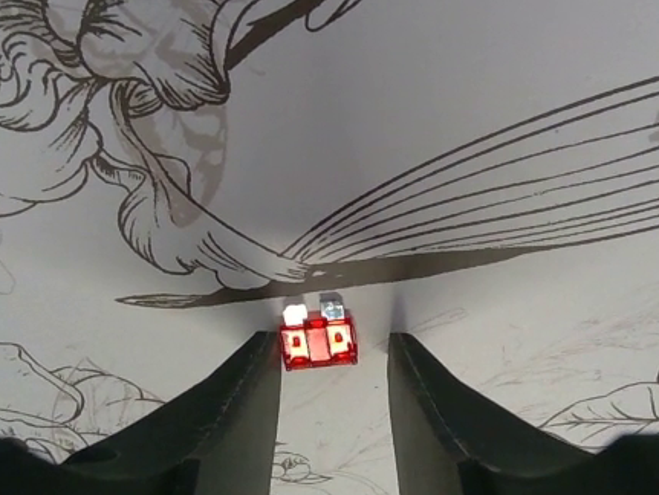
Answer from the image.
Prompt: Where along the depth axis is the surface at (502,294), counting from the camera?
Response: It's roughly 14.4 cm from the lens.

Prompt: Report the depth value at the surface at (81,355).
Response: Looks like 15.3 cm.

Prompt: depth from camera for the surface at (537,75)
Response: That's 11.7 cm.

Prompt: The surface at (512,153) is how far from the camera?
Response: Depth: 12.5 cm.

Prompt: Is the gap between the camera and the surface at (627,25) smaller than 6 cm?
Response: no

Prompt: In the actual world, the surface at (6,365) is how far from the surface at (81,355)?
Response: About 2.1 cm, straight-line.

